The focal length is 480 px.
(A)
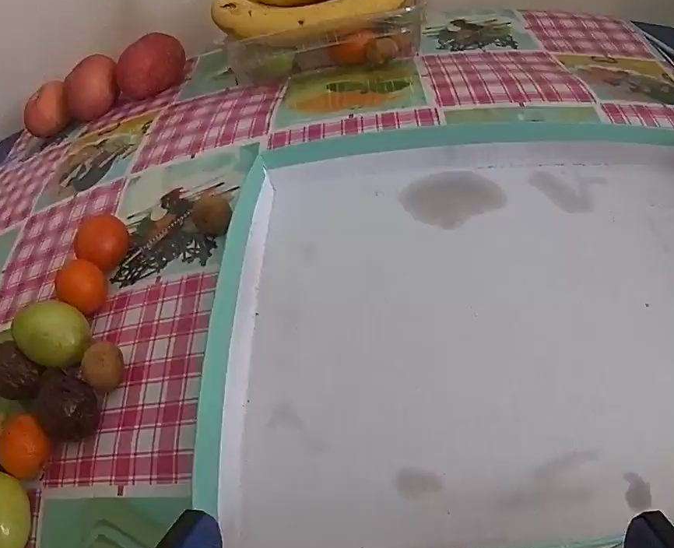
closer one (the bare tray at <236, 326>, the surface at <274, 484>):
The surface at <274, 484>
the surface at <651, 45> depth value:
15.8 inches
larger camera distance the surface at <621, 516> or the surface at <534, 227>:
The surface at <534, 227>
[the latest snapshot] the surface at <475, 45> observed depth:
16.6 inches
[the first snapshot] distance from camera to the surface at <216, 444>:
7.2 inches
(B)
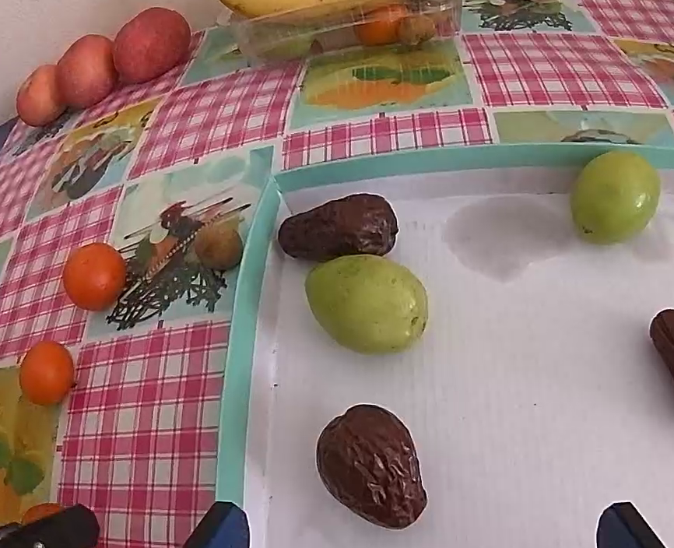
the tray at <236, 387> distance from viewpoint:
7.2 inches
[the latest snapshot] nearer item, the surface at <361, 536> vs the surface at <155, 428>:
The surface at <361, 536>
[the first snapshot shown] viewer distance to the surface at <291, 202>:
11.7 inches
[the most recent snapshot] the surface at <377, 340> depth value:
7.0 inches
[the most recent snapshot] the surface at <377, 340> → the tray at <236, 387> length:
2.3 inches
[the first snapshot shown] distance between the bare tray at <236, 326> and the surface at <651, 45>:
19.9 inches
